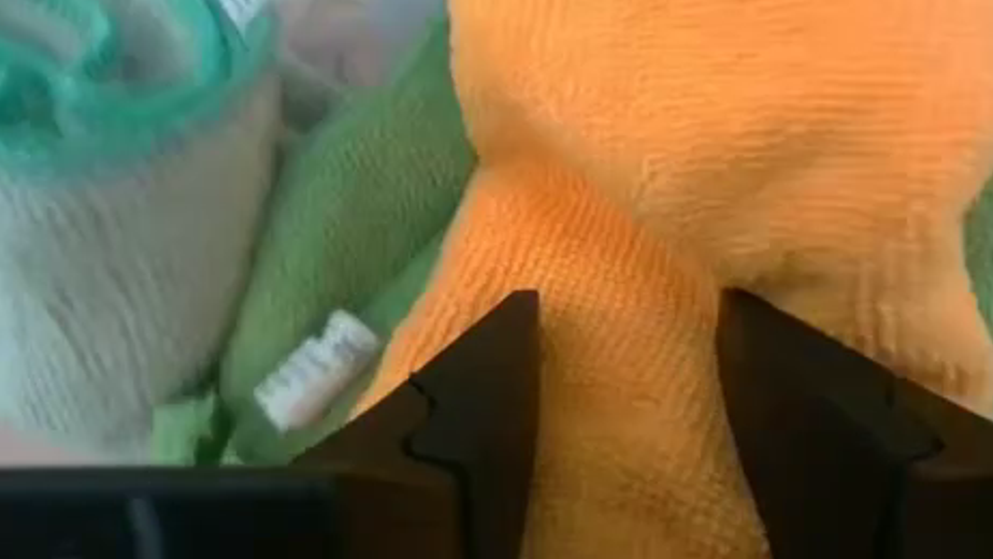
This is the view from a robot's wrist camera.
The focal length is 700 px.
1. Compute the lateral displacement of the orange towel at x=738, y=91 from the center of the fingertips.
Around 0.5 in to the right.
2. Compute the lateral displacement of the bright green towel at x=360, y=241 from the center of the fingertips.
Around 1.9 in to the left.
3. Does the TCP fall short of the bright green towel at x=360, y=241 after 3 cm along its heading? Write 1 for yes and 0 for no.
0
